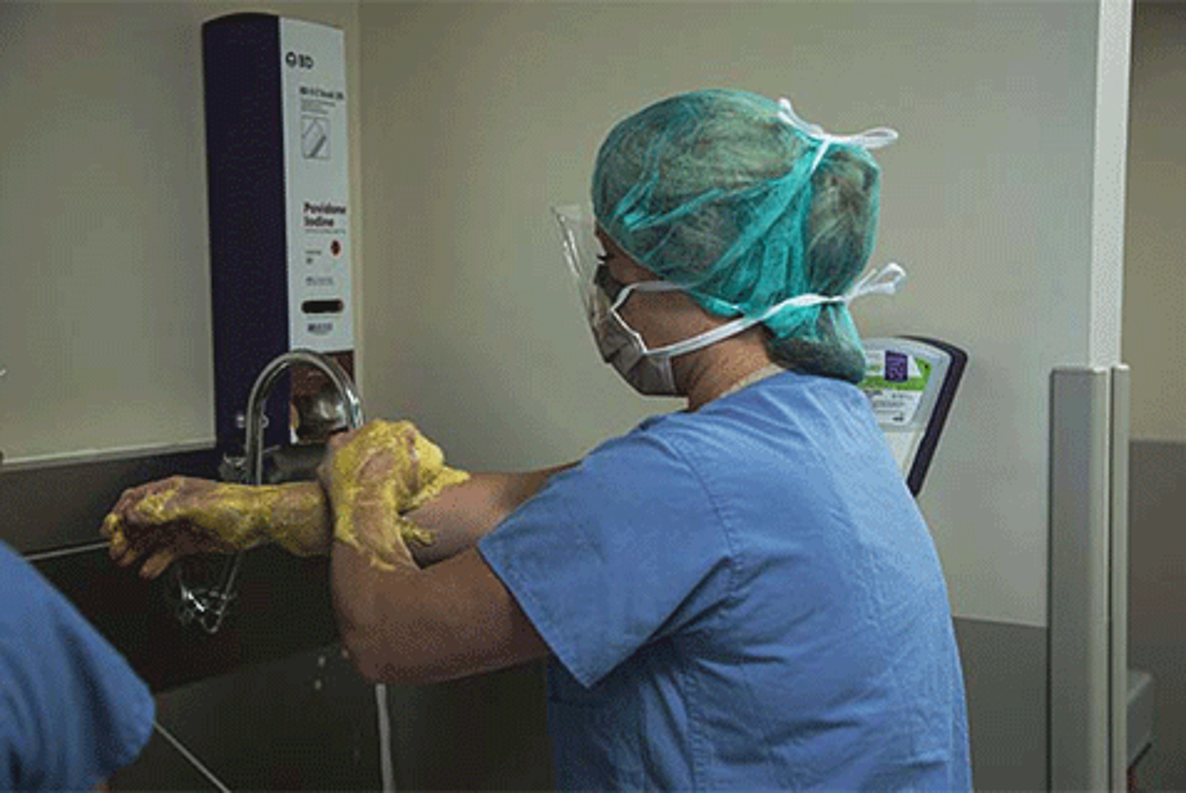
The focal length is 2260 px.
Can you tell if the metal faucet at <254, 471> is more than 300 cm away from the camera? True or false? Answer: False
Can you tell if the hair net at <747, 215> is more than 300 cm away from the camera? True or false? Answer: False
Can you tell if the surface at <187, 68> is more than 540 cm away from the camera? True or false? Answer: False
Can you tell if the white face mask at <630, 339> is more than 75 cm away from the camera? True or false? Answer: True
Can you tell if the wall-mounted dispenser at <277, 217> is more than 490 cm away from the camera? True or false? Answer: False
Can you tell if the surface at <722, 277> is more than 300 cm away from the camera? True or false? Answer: False
